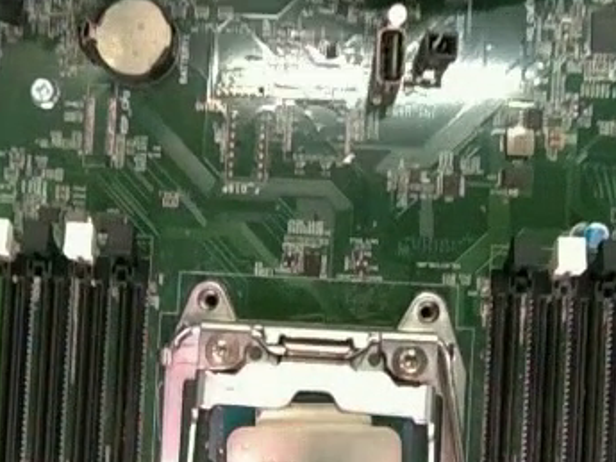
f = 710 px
**Question:** For this image, determine the depth of the lowered cpu cover @ <313, 363>. [m]
**Answer:** 0.173 metres.

**Question:** Could you tell me how far apart the lowered cpu cover @ <313, 363> and the spot at pixel <550, 2> really are? [m]
**Answer:** 0.111 metres.

**Question:** is the camera less than 0.36 metres away from the spot at pixel <102, 188>
**Answer:** Yes.

**Question:** Distance, the spot at pixel <222, 206> to the spot at pixel <102, 188>? [m]
**Answer:** 0.032 metres.

**Question:** Measure the spot at pixel <504, 314> to the spot at pixel <370, 279>, straight line. [m]
**Answer:** 0.034 metres.

